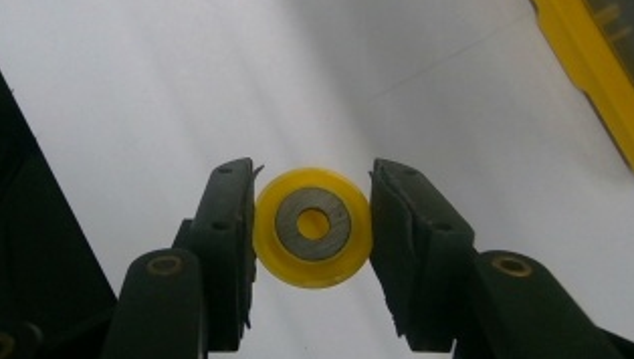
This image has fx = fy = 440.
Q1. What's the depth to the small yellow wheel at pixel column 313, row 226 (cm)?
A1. Estimated at 8.8 cm.

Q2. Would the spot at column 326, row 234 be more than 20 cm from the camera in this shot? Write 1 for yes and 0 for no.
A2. 0

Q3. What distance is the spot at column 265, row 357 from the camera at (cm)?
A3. Depth: 28.9 cm.

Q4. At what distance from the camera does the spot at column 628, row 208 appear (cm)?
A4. I'd say 30.5 cm.

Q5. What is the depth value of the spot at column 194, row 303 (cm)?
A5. Around 6.1 cm.

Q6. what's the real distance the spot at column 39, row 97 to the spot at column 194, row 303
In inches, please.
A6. Roughly 11.5 in in a straight line.

